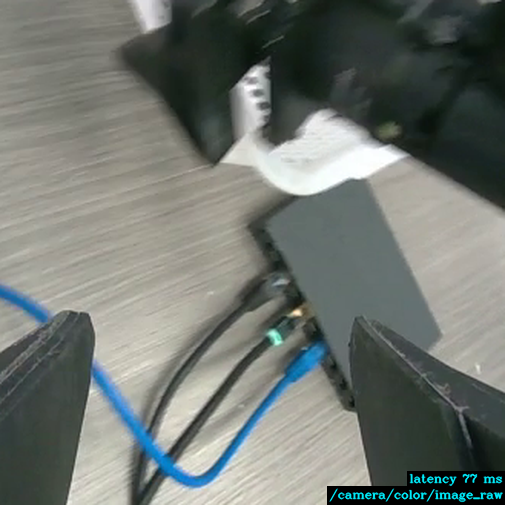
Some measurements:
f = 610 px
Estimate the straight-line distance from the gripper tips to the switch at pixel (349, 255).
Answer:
The switch at pixel (349, 255) is 298 mm away.
